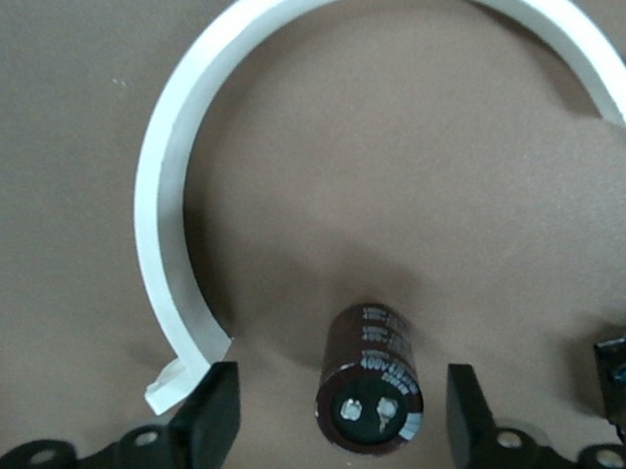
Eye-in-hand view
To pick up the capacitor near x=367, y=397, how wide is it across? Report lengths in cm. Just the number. 2.5
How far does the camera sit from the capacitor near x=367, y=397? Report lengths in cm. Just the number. 13.3
